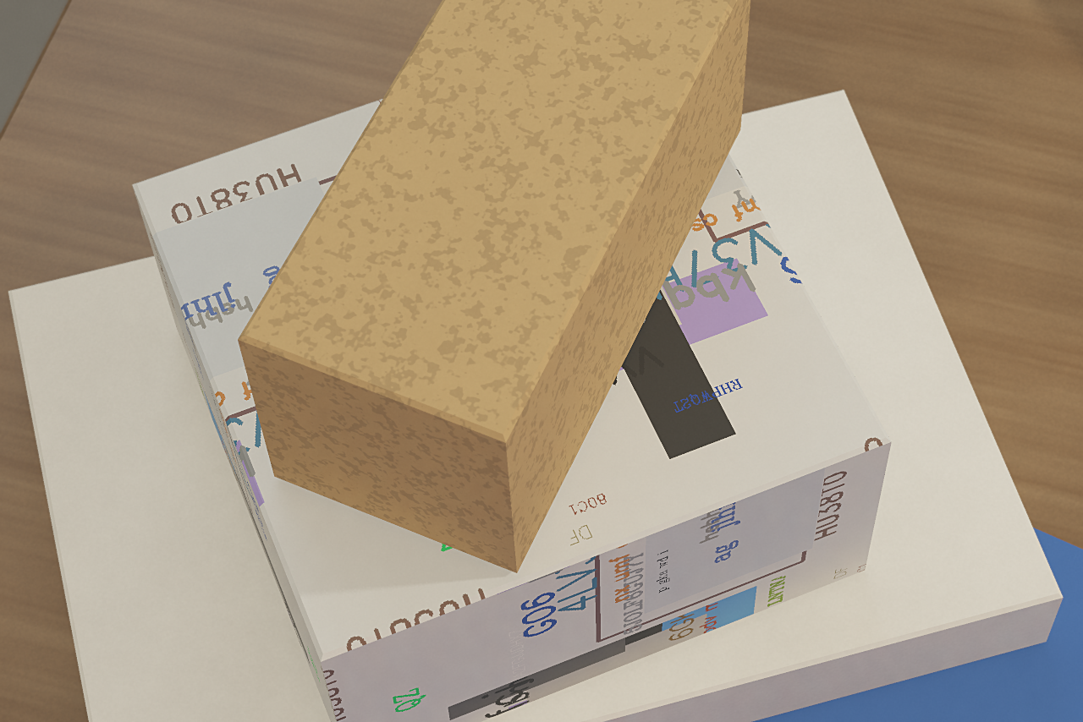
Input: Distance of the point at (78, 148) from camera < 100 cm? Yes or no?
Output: Yes.
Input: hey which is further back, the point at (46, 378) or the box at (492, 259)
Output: The point at (46, 378).
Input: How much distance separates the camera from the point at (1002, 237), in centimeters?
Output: Roughly 51.3 cm.
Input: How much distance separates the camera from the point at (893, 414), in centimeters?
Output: Roughly 46.3 cm.
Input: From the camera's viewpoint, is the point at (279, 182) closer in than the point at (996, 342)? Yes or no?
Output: Yes.
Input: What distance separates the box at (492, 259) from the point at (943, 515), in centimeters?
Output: Roughly 12.9 cm.
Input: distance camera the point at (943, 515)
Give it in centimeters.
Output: Roughly 45.1 cm.
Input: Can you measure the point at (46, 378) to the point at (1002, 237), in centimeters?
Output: Roughly 20.7 cm.
